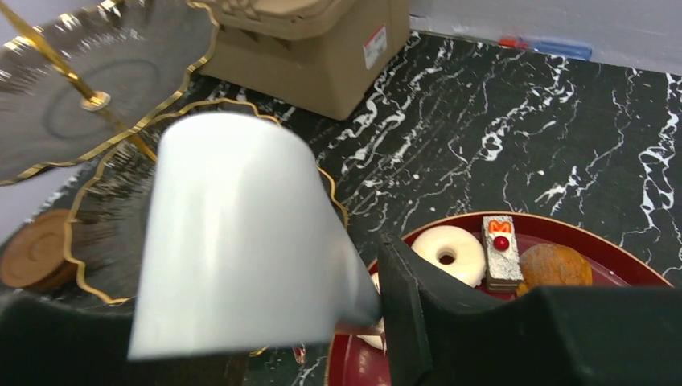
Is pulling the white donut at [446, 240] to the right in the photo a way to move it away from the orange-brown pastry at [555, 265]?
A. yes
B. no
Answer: B
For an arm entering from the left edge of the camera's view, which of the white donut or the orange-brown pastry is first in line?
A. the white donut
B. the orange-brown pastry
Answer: A
